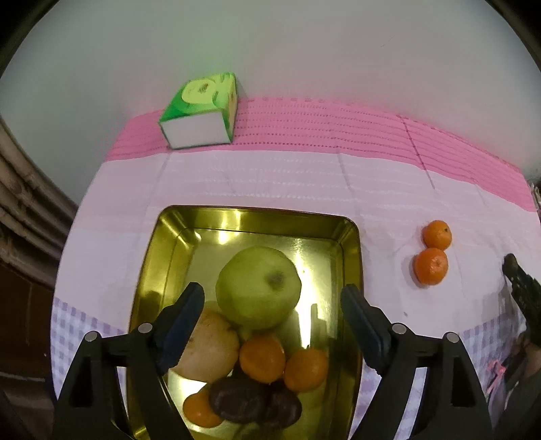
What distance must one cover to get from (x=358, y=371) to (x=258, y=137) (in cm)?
29.1

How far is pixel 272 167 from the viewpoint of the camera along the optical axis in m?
0.25

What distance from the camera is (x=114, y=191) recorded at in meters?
0.24

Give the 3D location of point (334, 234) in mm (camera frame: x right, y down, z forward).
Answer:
(59, 5, 189)

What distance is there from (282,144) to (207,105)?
0.12 metres

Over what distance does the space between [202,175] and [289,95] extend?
219 millimetres

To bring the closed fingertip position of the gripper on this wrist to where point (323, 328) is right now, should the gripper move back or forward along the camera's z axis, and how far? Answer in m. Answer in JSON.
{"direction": "forward", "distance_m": 0.037}

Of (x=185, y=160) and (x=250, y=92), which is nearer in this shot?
(x=185, y=160)

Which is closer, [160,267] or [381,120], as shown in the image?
[160,267]

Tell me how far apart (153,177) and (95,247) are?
0.13 metres

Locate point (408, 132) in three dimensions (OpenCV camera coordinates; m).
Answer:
(0.248, -0.173, 0.287)

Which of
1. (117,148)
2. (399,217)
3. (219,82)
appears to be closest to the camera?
(399,217)

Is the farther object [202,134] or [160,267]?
[202,134]

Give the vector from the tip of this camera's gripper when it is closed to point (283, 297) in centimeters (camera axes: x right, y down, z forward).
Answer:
(0.8, 1.1, 0.3)

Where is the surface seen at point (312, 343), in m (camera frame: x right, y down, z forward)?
(0.036, 0.101, 0.162)

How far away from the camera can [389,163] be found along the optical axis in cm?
25.3

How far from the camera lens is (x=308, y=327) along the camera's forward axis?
16.8 centimetres

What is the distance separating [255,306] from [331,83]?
1.169ft

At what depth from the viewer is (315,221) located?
0.17 meters

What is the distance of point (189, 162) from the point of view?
25.7 centimetres

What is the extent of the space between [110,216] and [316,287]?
0.27m

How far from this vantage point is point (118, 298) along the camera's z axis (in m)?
0.18

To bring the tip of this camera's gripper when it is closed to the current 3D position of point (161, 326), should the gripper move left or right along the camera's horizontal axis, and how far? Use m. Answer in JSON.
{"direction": "left", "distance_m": 0.045}

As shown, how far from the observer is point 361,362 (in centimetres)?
11.1

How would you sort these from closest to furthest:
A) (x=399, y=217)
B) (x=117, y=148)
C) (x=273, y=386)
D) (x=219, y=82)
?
(x=273, y=386) < (x=399, y=217) < (x=219, y=82) < (x=117, y=148)

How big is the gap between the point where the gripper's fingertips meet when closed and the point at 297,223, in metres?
0.07

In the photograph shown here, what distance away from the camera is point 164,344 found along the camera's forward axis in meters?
0.06
